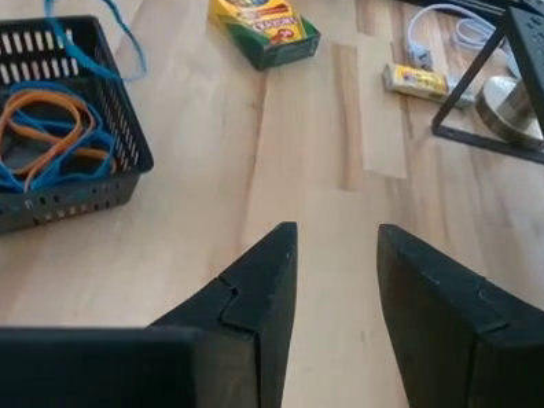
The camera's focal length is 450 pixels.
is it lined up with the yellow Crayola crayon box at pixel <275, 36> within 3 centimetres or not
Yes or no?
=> no
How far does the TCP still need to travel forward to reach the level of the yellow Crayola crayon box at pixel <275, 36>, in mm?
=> ~346 millimetres
